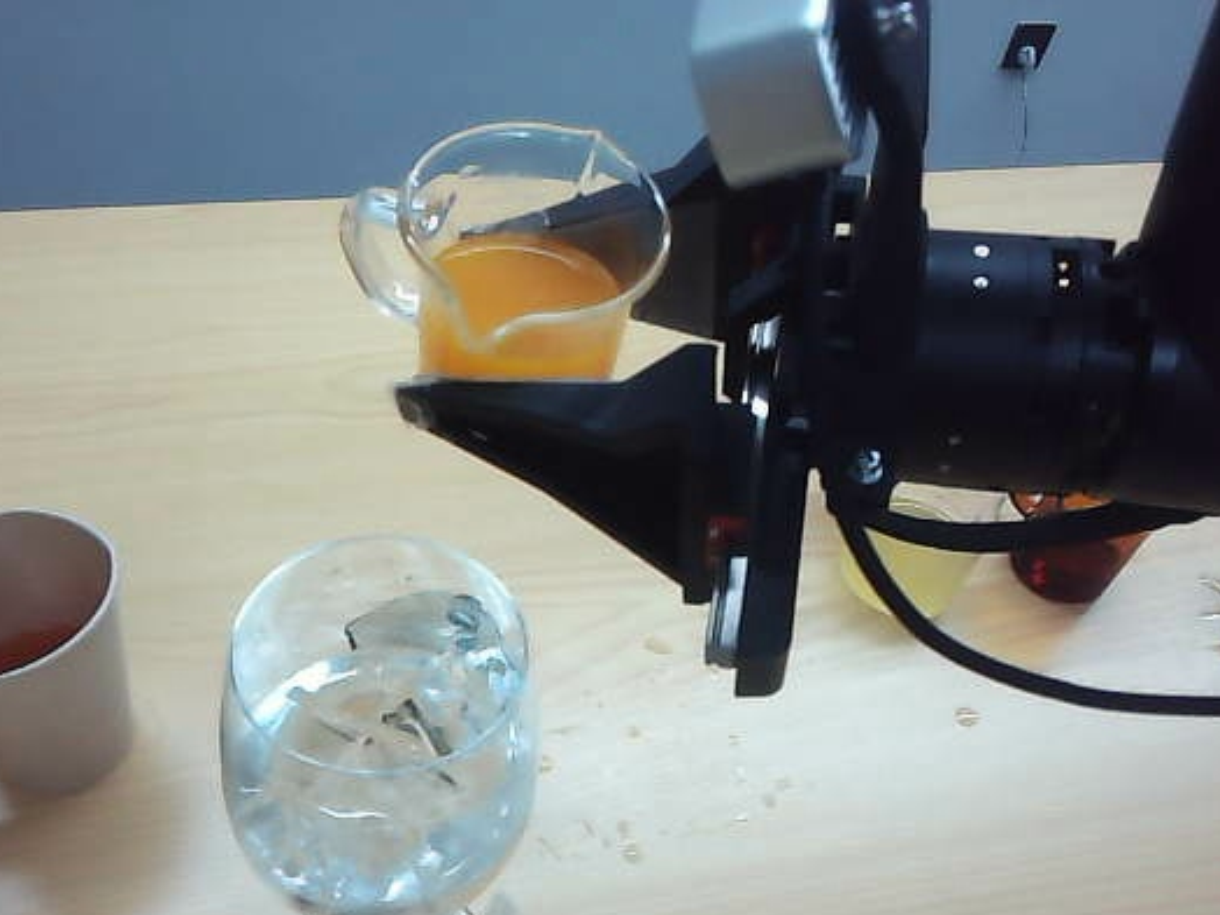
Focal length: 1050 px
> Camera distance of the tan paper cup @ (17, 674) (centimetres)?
33.7 cm.
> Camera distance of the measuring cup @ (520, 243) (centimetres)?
24.8 cm.
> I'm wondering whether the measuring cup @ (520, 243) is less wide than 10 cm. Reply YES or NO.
YES.
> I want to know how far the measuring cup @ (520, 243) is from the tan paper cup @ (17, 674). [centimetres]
21.6 cm.
